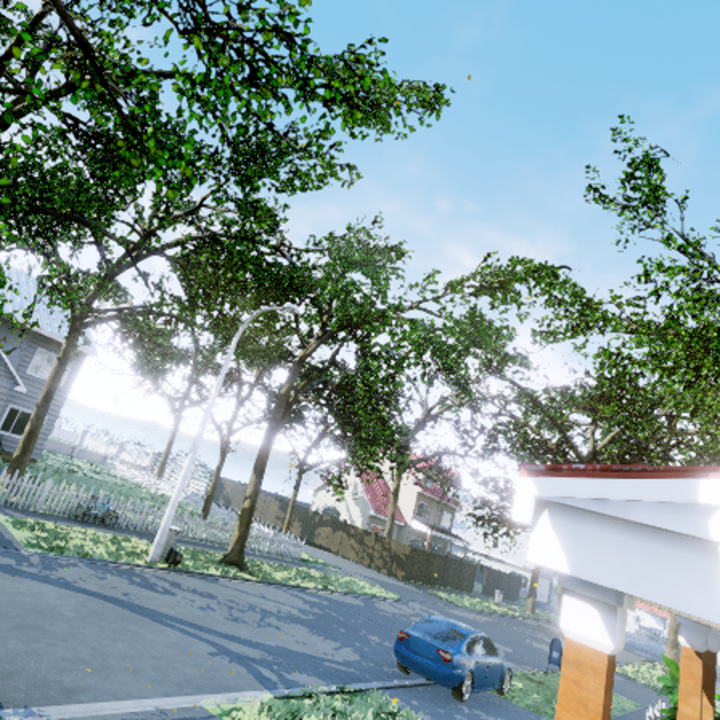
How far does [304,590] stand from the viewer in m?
20.7

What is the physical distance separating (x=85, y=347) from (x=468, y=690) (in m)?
22.6

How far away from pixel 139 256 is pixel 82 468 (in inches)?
727

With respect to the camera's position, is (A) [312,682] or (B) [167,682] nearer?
(B) [167,682]

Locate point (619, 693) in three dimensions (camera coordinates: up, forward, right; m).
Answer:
(-12.92, 23.37, 9.95)

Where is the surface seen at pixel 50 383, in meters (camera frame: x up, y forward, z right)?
(-0.83, 17.97, -11.49)

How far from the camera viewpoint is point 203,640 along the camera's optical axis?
36.1 ft

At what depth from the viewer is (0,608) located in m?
8.67

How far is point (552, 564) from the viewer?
1964 mm

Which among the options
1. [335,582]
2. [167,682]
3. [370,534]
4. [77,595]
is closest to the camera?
[167,682]

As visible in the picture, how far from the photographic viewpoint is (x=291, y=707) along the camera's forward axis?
925 centimetres

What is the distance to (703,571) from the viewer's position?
5.76ft

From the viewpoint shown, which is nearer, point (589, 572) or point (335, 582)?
point (589, 572)

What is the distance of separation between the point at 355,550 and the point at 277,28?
37.4 metres

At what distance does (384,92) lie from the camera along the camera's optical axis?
11356 millimetres

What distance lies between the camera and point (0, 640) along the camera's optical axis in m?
7.64

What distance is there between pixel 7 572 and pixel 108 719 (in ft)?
17.7

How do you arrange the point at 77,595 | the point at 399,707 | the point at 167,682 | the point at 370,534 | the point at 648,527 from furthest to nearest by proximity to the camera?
the point at 370,534 → the point at 399,707 → the point at 77,595 → the point at 167,682 → the point at 648,527

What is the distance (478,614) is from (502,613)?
6300 millimetres

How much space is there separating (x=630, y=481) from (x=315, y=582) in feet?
74.9

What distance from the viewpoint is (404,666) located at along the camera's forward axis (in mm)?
13669

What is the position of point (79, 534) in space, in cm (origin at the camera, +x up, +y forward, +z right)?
(-516, 1521, -850)
